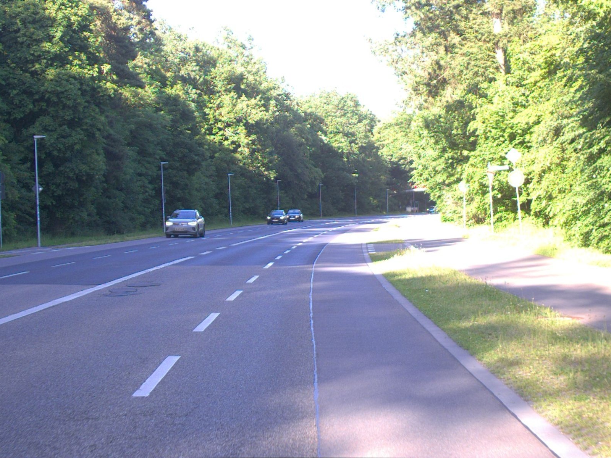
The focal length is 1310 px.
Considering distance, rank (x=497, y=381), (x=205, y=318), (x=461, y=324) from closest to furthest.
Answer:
(x=497, y=381) → (x=461, y=324) → (x=205, y=318)

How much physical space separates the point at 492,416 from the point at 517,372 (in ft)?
8.69

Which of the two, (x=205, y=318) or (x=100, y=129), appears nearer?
(x=205, y=318)

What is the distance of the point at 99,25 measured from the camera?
2860 inches

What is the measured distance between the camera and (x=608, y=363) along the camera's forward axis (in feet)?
42.5

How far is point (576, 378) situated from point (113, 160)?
6310 cm

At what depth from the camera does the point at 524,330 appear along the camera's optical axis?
16.7 metres

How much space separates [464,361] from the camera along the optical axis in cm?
1400

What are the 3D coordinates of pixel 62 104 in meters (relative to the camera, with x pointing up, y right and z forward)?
(6.67, -13.13, 70.67)

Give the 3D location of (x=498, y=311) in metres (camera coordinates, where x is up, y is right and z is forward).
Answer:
(-1.23, 2.88, 19.56)

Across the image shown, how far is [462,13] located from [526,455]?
2558 inches

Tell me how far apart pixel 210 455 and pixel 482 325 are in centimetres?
979

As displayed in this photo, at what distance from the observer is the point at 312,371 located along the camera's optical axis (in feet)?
42.7

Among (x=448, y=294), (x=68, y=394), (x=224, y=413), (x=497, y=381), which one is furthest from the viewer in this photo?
(x=448, y=294)

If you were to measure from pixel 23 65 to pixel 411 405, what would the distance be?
200 ft

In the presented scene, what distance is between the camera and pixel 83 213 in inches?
2935

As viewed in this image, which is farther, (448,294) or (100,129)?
(100,129)

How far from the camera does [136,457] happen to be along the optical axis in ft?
27.5

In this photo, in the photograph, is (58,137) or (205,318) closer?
(205,318)

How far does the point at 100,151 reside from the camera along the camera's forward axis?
72.5 meters

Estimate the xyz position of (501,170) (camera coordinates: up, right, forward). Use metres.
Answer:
(2.64, 8.86, 59.11)

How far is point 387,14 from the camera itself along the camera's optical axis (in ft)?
232

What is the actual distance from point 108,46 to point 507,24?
2218 centimetres
